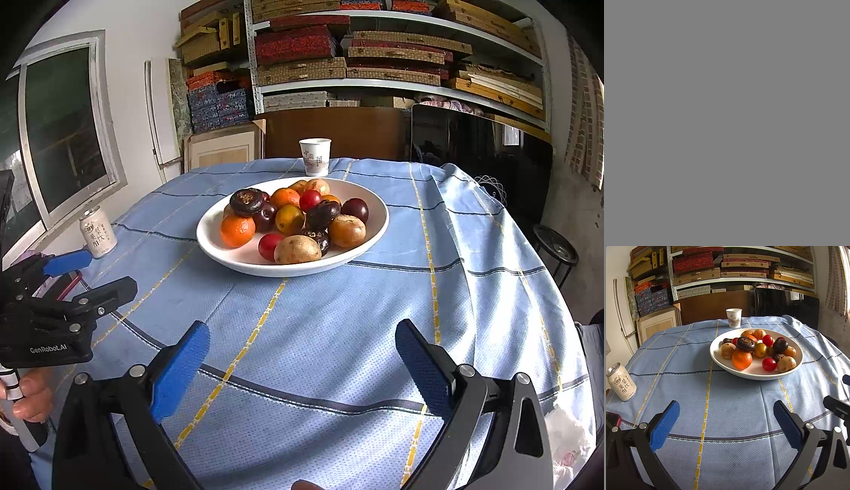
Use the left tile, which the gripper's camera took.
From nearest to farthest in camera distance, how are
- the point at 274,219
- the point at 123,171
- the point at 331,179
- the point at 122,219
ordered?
the point at 274,219
the point at 331,179
the point at 122,219
the point at 123,171

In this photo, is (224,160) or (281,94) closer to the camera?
(281,94)

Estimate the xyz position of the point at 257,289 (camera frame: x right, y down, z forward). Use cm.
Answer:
(-4.9, 3.5, 23.9)

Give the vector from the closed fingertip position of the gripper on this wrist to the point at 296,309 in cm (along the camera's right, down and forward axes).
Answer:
(-0.8, 1.2, 8.7)

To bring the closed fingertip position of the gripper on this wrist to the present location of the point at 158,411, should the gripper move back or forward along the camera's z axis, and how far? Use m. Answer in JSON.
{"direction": "back", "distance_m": 0.075}

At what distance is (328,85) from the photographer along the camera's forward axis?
104.3cm

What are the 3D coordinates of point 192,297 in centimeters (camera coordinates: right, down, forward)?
(-12.4, 4.5, 23.5)

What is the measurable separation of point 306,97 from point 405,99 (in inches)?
23.63

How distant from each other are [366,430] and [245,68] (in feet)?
6.711

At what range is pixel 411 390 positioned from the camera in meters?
0.129

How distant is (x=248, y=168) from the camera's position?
24.55 inches

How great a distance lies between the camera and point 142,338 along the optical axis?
0.187m

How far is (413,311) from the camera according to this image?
0.647 feet

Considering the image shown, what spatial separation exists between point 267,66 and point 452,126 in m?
1.099

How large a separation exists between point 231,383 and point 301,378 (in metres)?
0.056

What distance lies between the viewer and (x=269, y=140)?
130.8 cm

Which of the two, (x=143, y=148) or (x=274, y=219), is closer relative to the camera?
(x=274, y=219)

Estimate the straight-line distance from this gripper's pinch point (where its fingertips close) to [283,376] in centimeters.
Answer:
6.6

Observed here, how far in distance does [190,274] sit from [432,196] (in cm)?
42.7

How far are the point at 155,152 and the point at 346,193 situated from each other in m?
1.526

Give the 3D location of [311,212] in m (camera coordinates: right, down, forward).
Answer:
(0.009, -0.051, 0.262)

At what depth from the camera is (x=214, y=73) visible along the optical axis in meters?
1.206

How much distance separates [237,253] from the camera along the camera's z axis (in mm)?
280

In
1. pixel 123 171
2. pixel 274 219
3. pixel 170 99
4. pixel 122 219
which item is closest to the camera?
pixel 274 219

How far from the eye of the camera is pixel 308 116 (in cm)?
117.7

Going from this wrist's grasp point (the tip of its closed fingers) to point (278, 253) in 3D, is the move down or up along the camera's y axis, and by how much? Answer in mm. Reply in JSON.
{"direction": "up", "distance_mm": 40}

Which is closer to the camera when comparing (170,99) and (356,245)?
(356,245)
